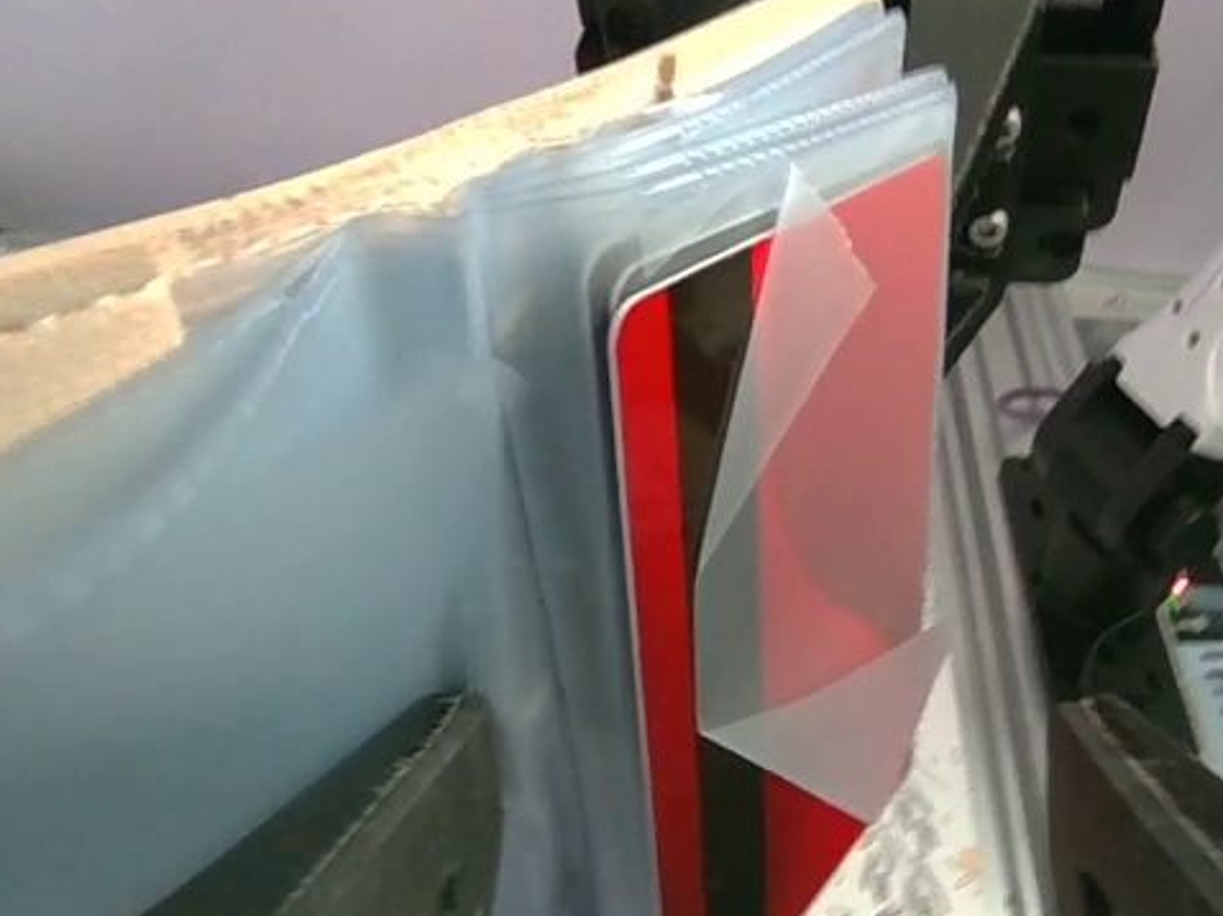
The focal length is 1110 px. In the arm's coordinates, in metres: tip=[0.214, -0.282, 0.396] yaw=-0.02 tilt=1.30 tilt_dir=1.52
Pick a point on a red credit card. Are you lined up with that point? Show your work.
Red credit card: at (753, 840)
Spot straight below the gripper: (751, 889)
Error right in the picture ≈ 0.000 m
Error up in the picture ≈ 0.005 m
Picture right, in the arm's axes = (cos(yaw), sin(yaw)) = (cos(-0.02), sin(-0.02)) = (1.000, -0.020)
Picture up, in the arm's axes = (-sin(yaw), cos(yaw)) = (0.020, 1.000)
Move = error right * picture right + error up * picture up = 0.000 * (1.000, -0.020) + 0.005 * (0.020, 1.000) = (0.000, 0.005) m
New position = tip + move = (0.214, -0.282) + (0.000, 0.005) = (0.214, -0.277) m
Length of the move = sqrt(0.000^2 + 0.005^2) = 0.005 m
Lined up (within 0.02 m)? 0.005 < 0.02, so yes
